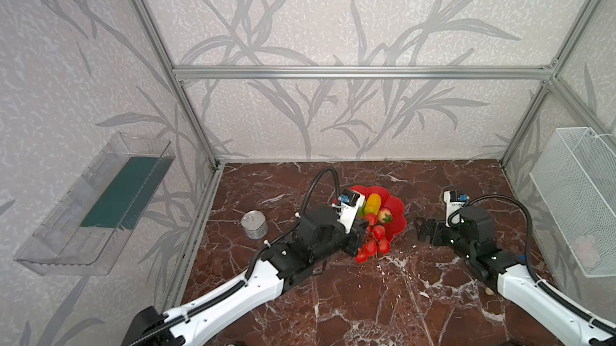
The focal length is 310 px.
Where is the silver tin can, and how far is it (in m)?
(254, 222), 0.988 m
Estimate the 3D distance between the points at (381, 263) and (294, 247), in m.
0.43
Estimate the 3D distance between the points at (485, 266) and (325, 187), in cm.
67.2
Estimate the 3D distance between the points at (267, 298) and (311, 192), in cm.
20.1
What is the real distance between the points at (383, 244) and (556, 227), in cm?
46.4
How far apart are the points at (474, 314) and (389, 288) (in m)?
0.24
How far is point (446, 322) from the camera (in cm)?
84.7
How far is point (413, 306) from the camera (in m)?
0.88
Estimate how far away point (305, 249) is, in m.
0.58
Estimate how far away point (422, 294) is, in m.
0.90
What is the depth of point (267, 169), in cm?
121.9
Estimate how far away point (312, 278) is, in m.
0.92
